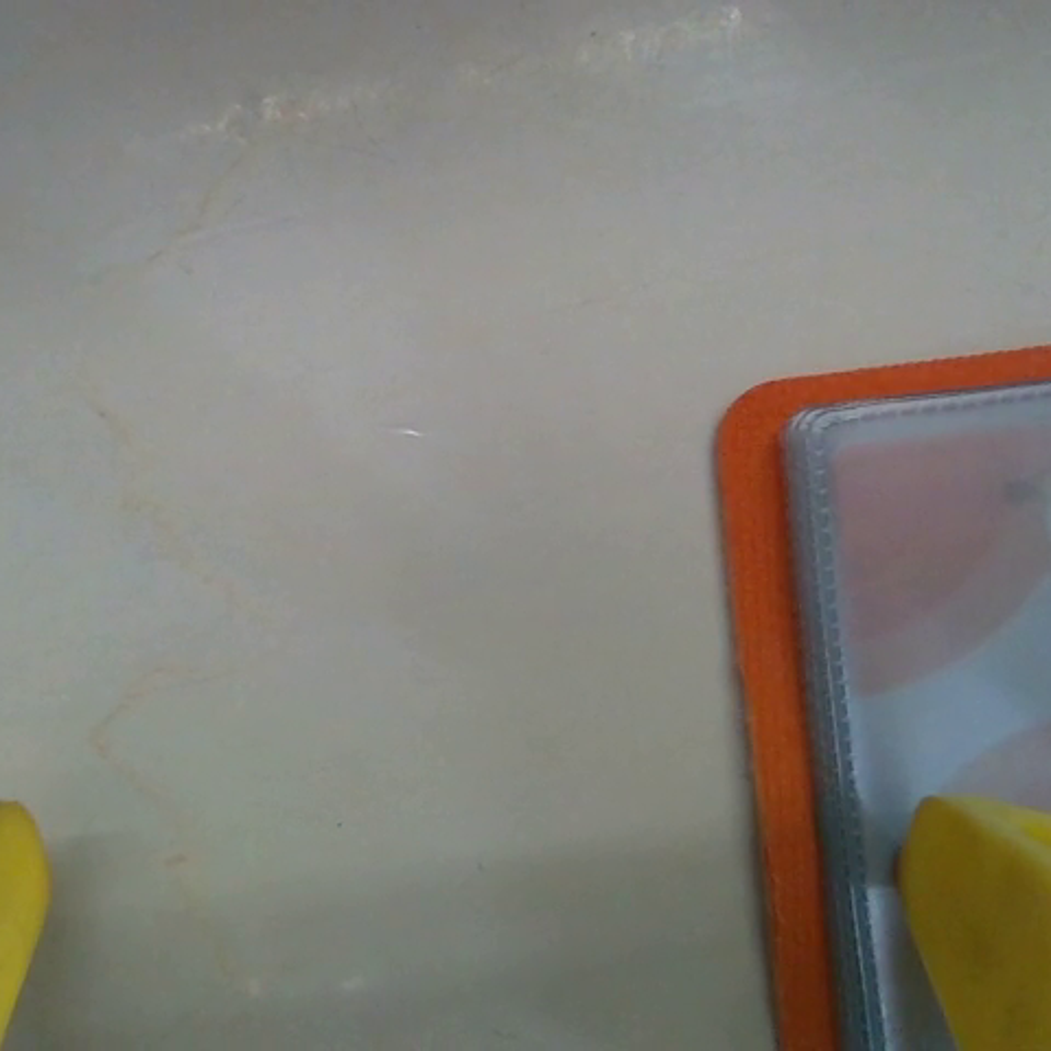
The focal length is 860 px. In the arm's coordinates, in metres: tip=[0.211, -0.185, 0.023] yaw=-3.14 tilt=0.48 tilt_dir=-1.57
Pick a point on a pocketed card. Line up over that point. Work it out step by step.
Pocketed card: pixel (973, 530)
Where the gripper would land: (470, 816)
Gap right in the picture ≈ 0.060 m
Gap up in the picture ≈ 0.033 m
Picture right, in the arm's axes = (cos(yaw), sin(yaw)) = (cos(-3.14), sin(-3.14)) = (-1.000, -0.002)
Picture up, in the arm's axes = (-sin(yaw), cos(yaw)) = (0.002, -1.000)
Move = gap right × picture right + gap up × picture up = 0.060 × (-1.000, -0.002) + 0.033 × (0.002, -1.000) = (-0.060, -0.033) m
Target = tip + move = (0.211, -0.185) + (-0.060, -0.033) = (0.151, -0.218) m
Distance to move = √((-0.060)² + (-0.033)²) = 0.068 m
Lined up before the move (within 0.02 m)? 0.068 ≥ 0.02, so no
